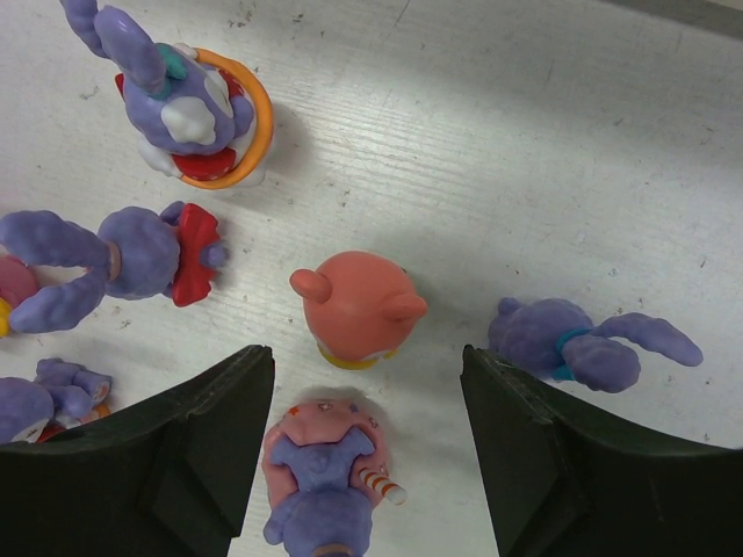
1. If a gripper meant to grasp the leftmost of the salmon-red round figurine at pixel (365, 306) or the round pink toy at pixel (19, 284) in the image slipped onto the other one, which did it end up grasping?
the salmon-red round figurine
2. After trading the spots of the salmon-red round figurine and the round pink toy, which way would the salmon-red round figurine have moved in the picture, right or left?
left
